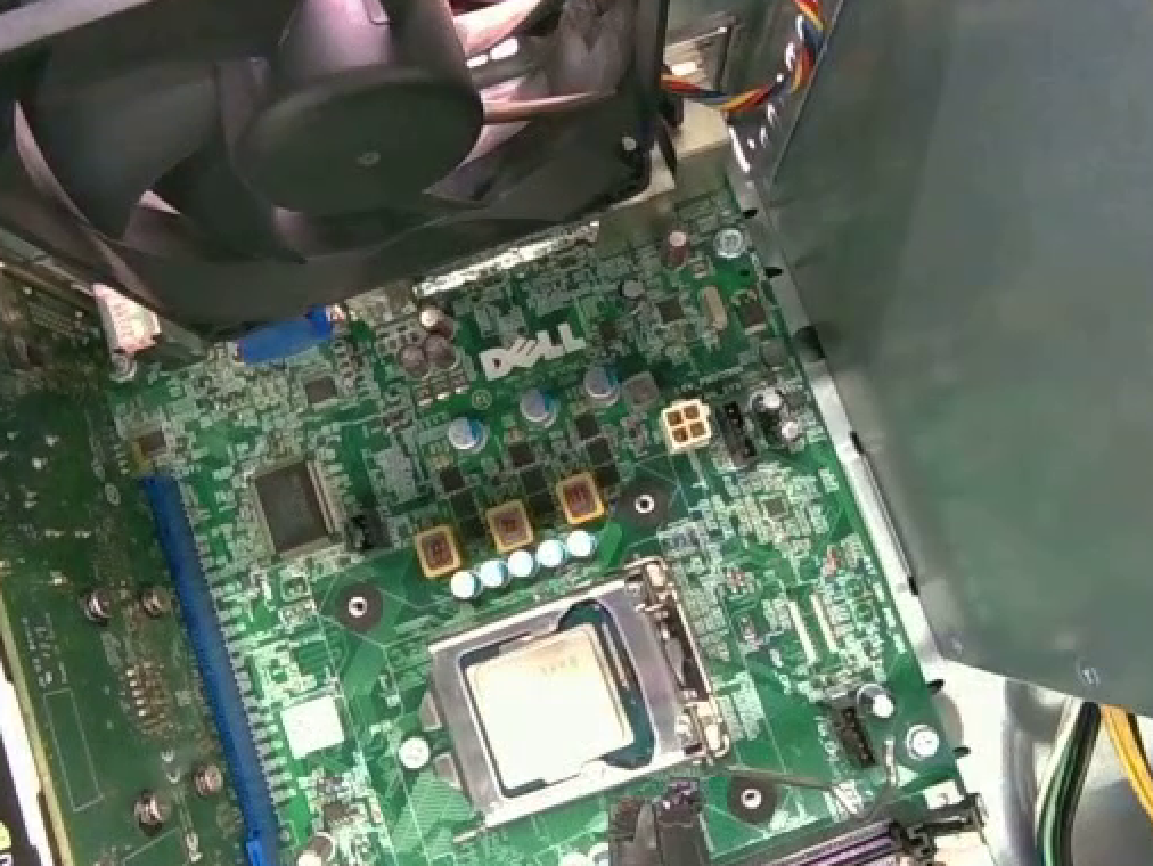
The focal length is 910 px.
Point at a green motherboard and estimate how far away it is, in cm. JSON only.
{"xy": [541, 564], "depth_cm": 21.8}
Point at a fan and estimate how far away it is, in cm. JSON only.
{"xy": [267, 142], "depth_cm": 12.4}
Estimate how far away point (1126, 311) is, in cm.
11.1
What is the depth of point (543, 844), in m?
0.216
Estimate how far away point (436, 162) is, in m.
0.143
